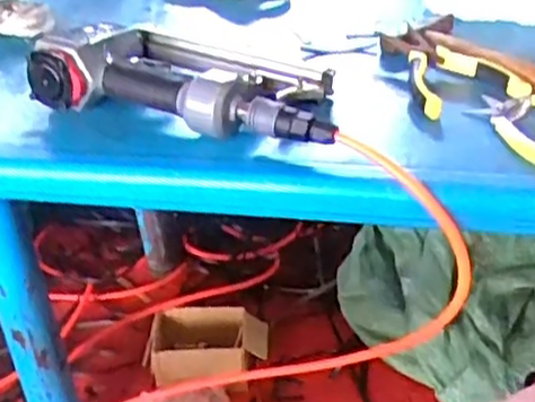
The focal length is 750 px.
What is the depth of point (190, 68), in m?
0.65
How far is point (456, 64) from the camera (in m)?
0.70
